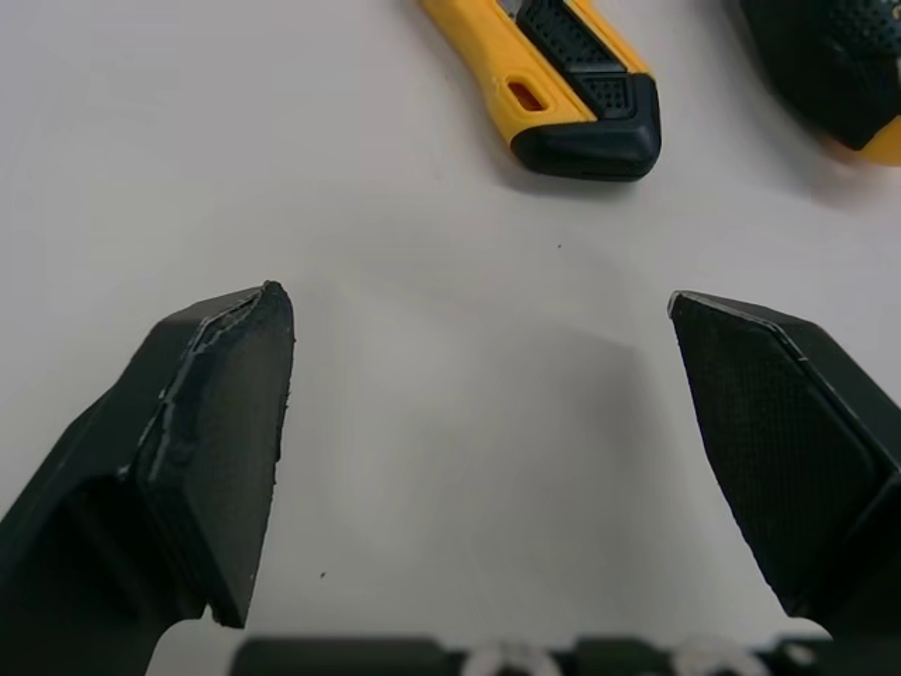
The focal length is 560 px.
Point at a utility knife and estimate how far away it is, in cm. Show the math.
Pixel: (572, 88)
Opposite edges: (489, 114), (618, 36)
Size in pixels = √((618 - 489)² + (114 - 36)²) = 151 px
True size ≈ 3.4 cm
Distance = focal length × true size / size in pixels = 560 × 3.4 / 151 = 12.6 cm
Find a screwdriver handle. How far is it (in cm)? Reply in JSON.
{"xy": [818, 55], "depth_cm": 12.9}
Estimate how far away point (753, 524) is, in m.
0.07
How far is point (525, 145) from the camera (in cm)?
12.0
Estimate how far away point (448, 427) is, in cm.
10.0
